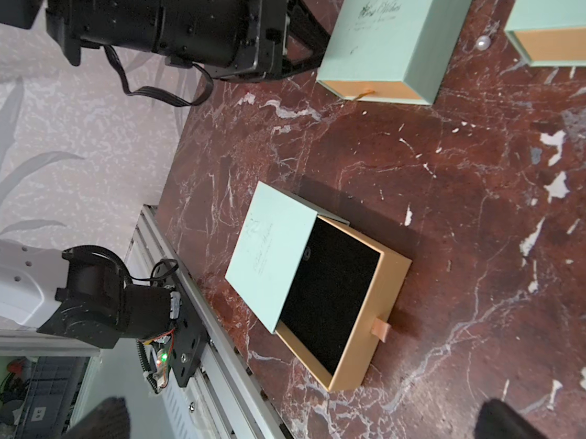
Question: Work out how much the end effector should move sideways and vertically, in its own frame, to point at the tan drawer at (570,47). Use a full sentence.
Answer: The sideways and vertical offset from the gripper's axis to the tan drawer at (570,47) is 12.7 cm to the right and 7.8 cm up.

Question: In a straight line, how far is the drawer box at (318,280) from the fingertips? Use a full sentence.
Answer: The gap between the jaw tips and the drawer box at (318,280) is about 16.6 cm.

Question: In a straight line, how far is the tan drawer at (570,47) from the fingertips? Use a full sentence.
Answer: The gap between the jaw tips and the tan drawer at (570,47) is about 19.1 cm.

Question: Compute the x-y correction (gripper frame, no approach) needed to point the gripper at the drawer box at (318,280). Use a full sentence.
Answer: In the gripper's own frame, pointing the fingers straight at the drawer box at (318,280) calls for a shift of 1.3 cm to the right and 7.1 cm down.

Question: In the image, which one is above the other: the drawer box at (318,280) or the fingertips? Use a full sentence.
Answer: In the image, the drawer box at (318,280) is above the fingertips.

